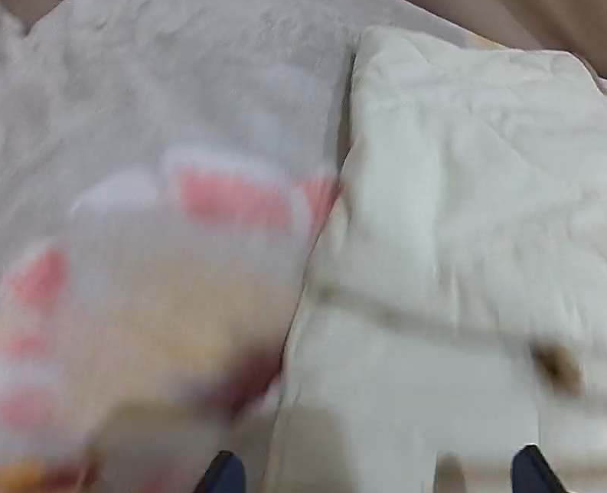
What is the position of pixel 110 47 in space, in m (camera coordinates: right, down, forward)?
(-0.145, -0.151, 0.307)

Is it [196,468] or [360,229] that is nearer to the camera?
[196,468]

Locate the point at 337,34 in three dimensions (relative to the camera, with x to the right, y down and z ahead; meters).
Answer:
(0.019, -0.157, 0.322)

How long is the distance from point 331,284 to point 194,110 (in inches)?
5.89

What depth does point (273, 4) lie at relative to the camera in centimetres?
32.5

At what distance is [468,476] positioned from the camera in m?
0.142

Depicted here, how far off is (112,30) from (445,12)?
27.3 centimetres

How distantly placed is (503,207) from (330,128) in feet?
0.383

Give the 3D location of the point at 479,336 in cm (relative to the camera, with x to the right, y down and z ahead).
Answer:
(7.1, 3.5, 17.7)

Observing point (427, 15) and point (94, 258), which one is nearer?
point (94, 258)

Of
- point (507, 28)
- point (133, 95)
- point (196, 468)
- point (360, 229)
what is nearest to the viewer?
point (196, 468)

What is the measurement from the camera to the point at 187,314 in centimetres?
19.8

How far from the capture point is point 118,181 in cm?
24.5

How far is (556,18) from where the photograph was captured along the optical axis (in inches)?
13.69

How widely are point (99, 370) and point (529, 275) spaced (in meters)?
0.185

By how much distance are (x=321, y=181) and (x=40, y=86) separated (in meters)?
0.232

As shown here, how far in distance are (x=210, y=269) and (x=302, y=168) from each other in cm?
7.9

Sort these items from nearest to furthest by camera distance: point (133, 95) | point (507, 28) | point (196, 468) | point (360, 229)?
point (196, 468) < point (360, 229) < point (133, 95) < point (507, 28)

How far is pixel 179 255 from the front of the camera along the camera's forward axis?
0.218m

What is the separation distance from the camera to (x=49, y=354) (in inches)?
7.14

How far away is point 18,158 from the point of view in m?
0.261

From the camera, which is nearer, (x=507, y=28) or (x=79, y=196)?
(x=79, y=196)

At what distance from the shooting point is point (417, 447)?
0.150 metres
